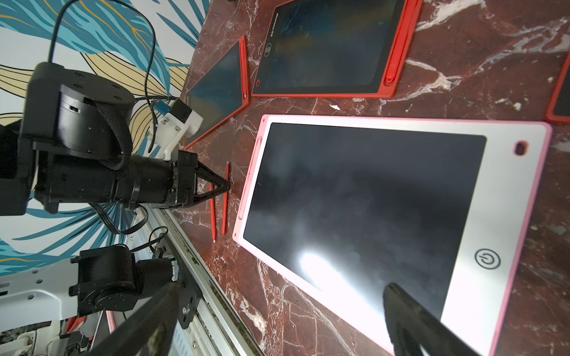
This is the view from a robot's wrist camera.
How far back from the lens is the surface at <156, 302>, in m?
Roughly 0.080m.
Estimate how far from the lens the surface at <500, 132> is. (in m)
Around 0.157m.
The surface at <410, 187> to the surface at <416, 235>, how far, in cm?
About 3.9cm apart.
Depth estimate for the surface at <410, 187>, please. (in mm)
Close to 186mm.
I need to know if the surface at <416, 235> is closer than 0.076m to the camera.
no
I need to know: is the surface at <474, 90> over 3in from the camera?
yes
